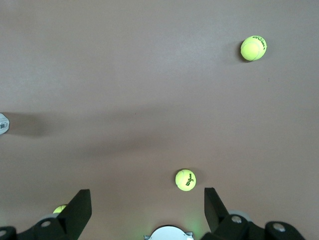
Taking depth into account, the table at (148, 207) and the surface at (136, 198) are 5.6 centimetres apart.
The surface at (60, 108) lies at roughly 63.6 centimetres from the camera.
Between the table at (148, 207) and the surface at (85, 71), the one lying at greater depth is the table at (148, 207).
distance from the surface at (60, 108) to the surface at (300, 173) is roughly 84.9 centimetres
